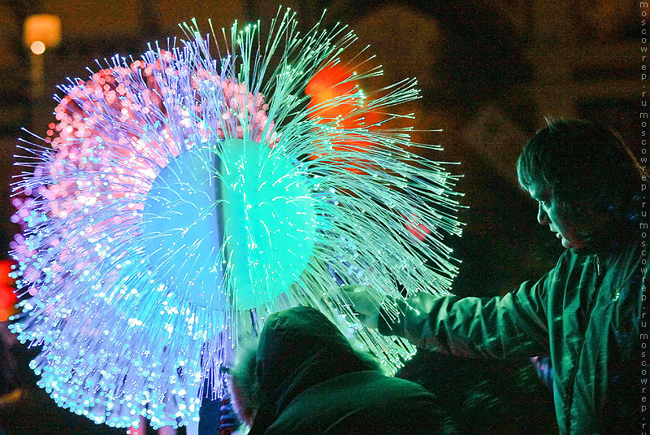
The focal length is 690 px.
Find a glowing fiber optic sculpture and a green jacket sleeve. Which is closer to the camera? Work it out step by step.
Glowing fiber optic sculpture: at (214, 215), depth ~ 115.3 cm
Green jacket sleeve: at (474, 324), depth ~ 132.8 cm
Comparison: 115.3 < 132.8
Closer to the camera: glowing fiber optic sculpture
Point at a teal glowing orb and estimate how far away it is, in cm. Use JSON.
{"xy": [229, 225], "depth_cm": 115.8}
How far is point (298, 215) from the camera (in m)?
1.20
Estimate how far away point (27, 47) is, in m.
1.59
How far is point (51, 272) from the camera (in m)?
1.24
